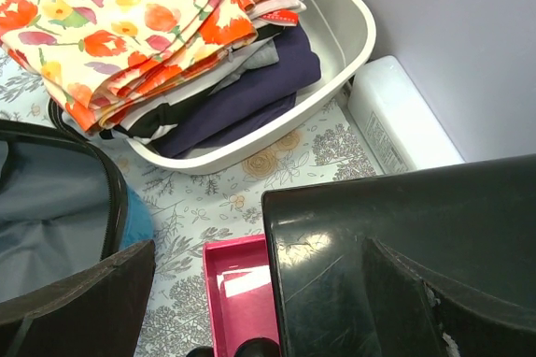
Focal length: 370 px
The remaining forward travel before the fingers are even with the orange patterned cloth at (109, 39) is 21 centimetres.
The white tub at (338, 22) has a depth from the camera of 41 centimetres.
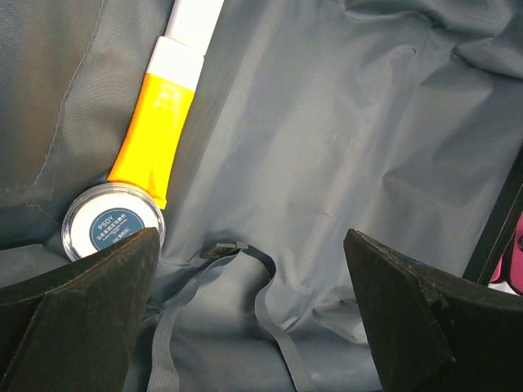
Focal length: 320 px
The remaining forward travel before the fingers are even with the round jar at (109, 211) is 4 centimetres.
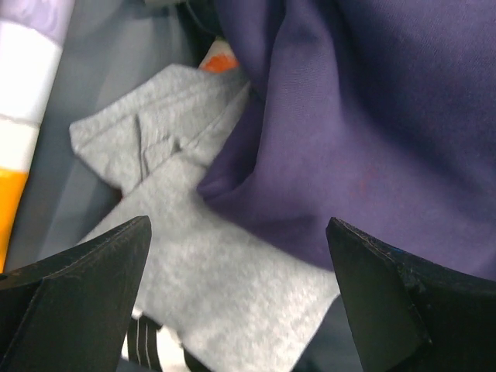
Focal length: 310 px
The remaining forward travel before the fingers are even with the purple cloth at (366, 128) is 5 centimetres.
